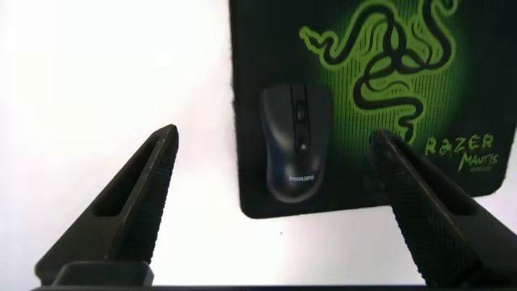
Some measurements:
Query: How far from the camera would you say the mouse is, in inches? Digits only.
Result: 8.8
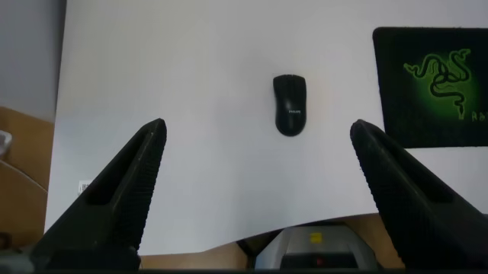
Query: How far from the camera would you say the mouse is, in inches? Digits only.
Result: 16.9
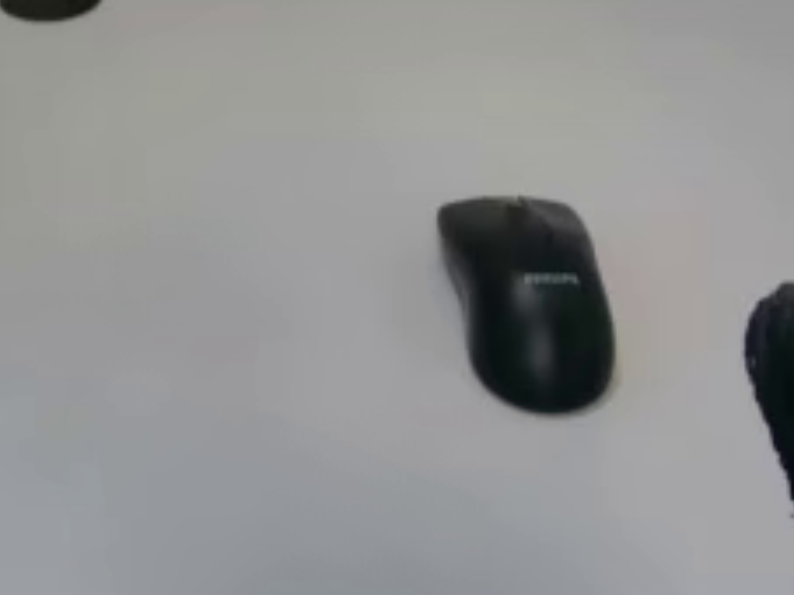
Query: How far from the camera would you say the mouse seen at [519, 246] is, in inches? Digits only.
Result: 17.1
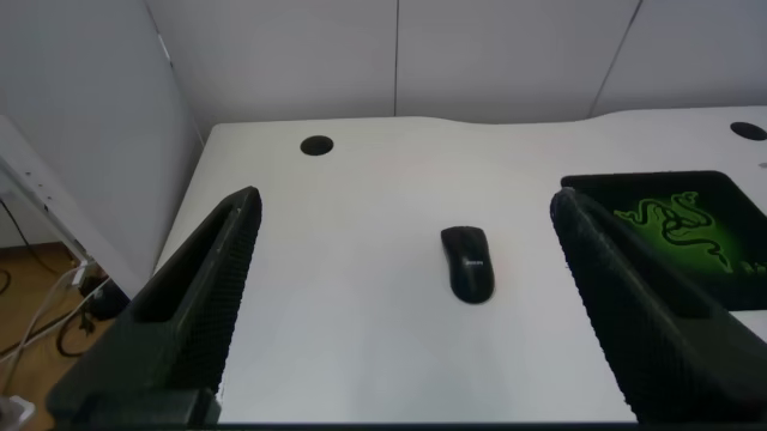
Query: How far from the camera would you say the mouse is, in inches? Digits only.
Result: 19.6
